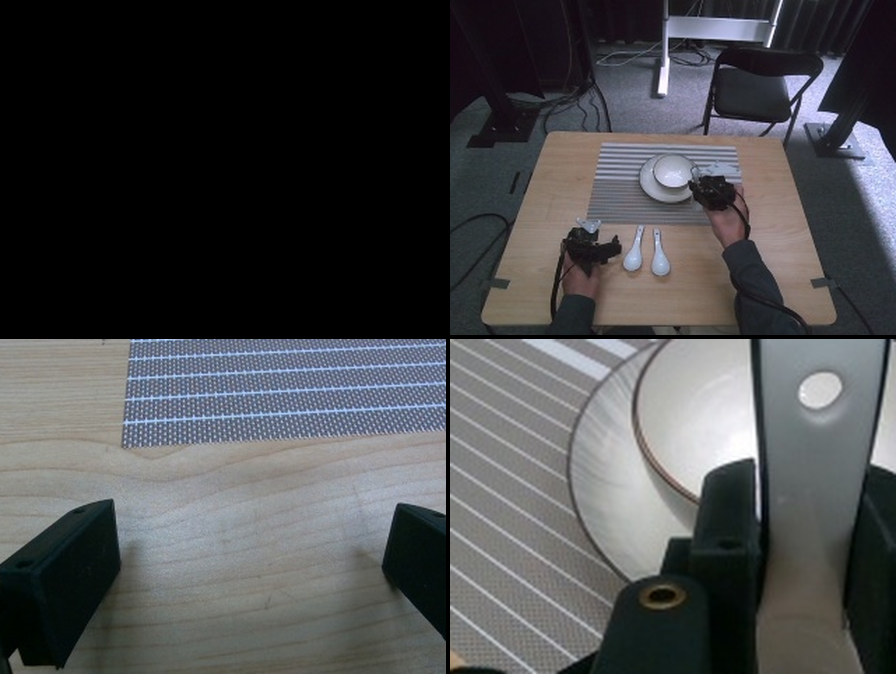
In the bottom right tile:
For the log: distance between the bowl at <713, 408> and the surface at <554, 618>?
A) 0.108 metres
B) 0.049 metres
A) 0.108 metres
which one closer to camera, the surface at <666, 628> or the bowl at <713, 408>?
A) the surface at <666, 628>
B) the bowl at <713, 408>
A) the surface at <666, 628>
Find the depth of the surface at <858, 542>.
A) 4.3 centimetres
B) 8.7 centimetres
B) 8.7 centimetres
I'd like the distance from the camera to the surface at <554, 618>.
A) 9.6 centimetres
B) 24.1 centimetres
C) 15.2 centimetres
B) 24.1 centimetres
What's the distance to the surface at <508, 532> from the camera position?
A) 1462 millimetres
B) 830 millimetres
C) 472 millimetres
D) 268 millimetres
D) 268 millimetres
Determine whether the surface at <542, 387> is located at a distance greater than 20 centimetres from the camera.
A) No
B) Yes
B) Yes
